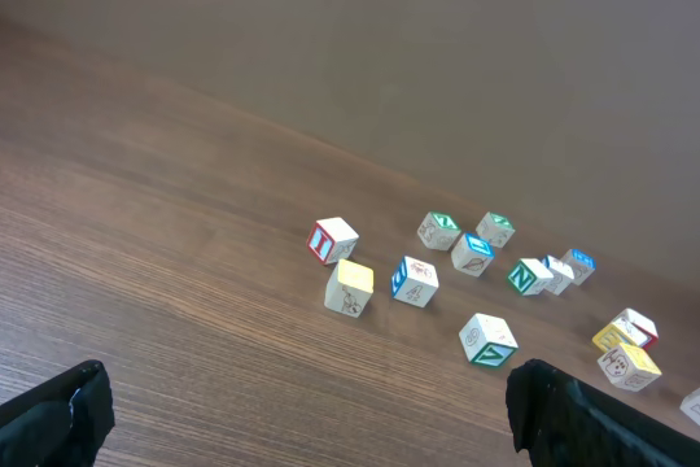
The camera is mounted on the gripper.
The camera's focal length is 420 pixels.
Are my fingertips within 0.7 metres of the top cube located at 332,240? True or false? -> true
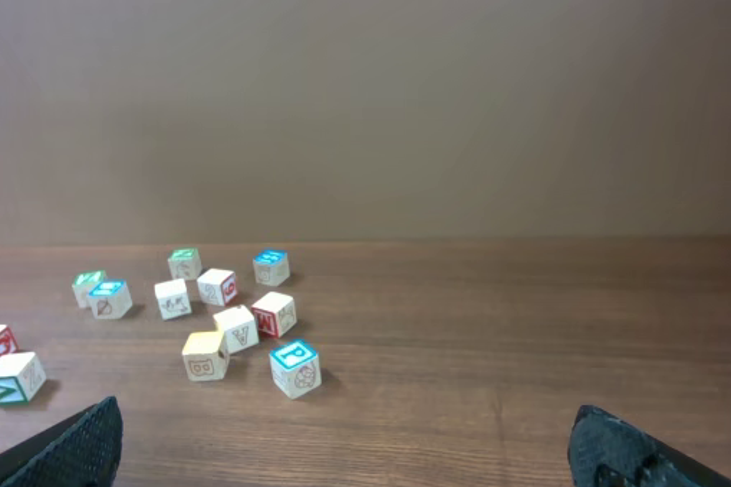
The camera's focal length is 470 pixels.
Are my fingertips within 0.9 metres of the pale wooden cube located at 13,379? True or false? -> true
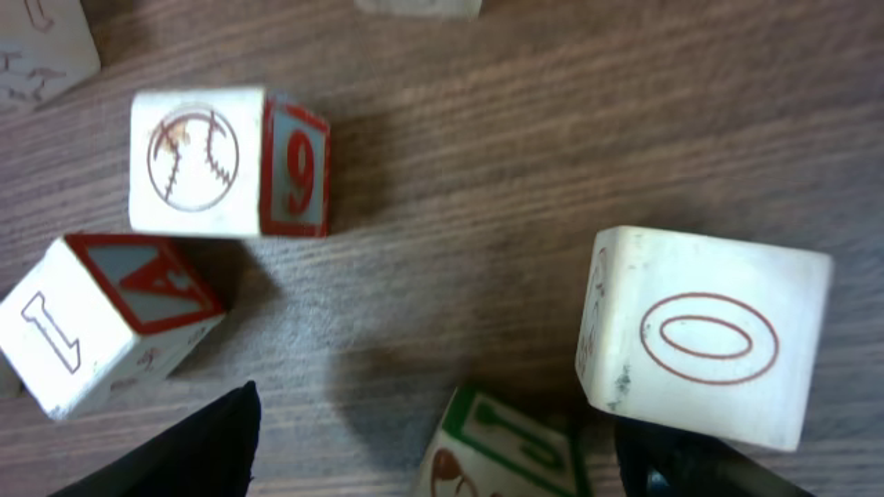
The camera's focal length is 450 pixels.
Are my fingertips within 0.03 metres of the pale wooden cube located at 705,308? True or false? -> false
